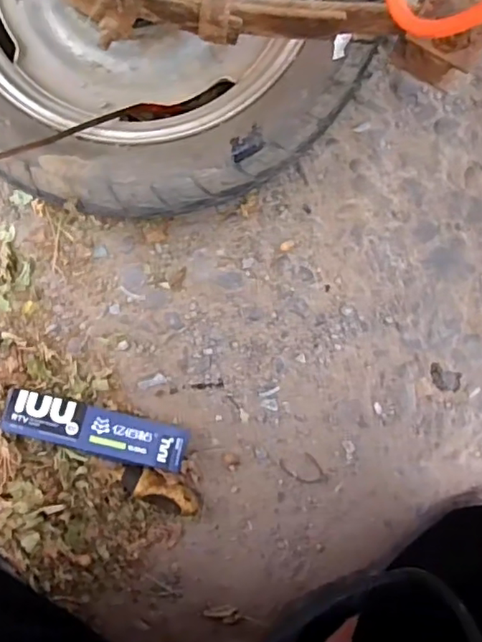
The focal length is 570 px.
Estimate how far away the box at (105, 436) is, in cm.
55.2
